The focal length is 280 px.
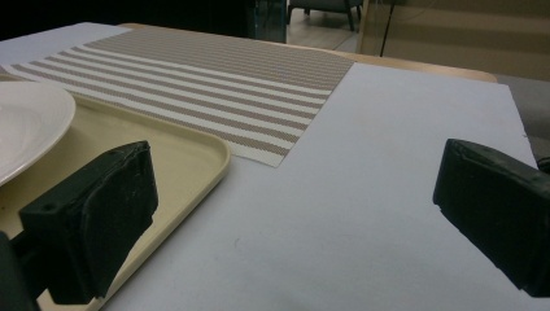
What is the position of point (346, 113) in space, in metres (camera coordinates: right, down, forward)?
(0.076, -0.044, 0.295)

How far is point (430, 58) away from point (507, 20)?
0.996 ft

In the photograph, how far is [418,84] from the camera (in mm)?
346

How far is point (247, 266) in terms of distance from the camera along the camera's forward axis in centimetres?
16.1

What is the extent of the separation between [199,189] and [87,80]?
290mm

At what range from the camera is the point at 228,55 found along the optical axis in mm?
443

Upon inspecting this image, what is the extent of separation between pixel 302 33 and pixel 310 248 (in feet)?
10.852

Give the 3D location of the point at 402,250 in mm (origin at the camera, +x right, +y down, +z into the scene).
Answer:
(76, 57, 166)

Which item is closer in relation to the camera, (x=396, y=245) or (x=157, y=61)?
(x=396, y=245)

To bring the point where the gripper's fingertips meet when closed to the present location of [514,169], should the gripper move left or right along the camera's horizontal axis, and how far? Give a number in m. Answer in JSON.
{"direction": "right", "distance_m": 0.051}

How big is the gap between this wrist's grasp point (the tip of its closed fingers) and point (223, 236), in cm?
8.9

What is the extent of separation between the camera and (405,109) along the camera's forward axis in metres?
0.299

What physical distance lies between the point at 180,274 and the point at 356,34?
11.055 feet

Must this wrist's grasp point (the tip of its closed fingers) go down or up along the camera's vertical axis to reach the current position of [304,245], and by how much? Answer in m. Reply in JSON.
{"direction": "down", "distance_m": 0.048}

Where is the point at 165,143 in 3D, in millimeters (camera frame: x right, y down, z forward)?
(-97, -11, 251)

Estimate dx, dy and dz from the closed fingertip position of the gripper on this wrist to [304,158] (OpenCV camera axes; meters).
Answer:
(0.016, -0.004, 0.125)

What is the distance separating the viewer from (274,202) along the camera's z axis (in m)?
0.199

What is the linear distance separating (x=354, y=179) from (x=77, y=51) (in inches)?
19.72

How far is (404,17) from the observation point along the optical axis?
1.296m

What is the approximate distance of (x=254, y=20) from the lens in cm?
158.7

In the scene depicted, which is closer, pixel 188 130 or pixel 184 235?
pixel 184 235

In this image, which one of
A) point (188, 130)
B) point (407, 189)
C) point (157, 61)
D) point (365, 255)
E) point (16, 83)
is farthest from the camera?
point (157, 61)

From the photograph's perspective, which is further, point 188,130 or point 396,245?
point 188,130

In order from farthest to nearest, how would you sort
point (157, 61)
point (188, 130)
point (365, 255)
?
point (157, 61) → point (188, 130) → point (365, 255)

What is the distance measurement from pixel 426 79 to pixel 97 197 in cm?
39.3

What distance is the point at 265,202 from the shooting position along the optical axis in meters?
0.199

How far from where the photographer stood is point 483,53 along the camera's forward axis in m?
1.258
